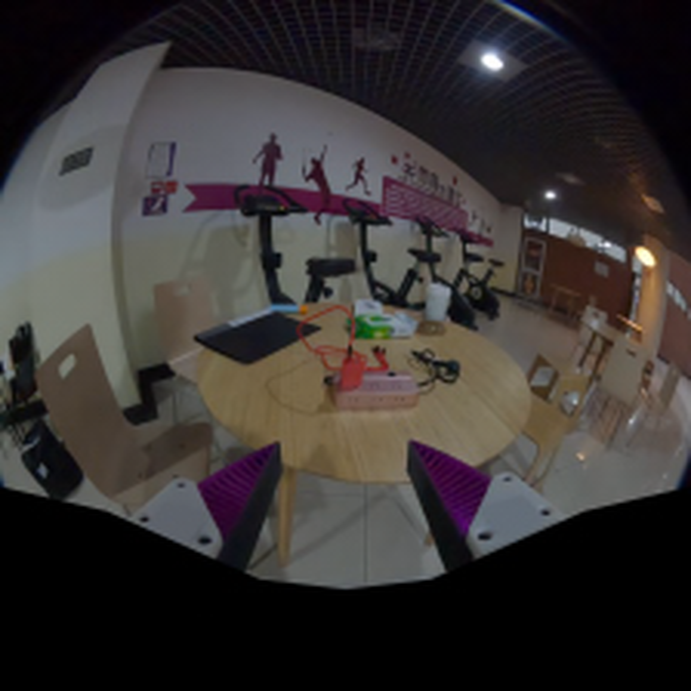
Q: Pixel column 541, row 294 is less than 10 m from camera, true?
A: yes
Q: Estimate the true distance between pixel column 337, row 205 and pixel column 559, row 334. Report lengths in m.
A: 4.55 m
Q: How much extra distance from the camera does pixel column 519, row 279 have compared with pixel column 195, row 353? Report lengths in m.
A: 4.83 m
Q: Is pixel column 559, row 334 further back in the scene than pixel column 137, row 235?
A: yes
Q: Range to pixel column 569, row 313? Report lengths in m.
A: 5.28 m
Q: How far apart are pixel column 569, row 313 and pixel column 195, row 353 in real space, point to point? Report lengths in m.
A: 7.92 m
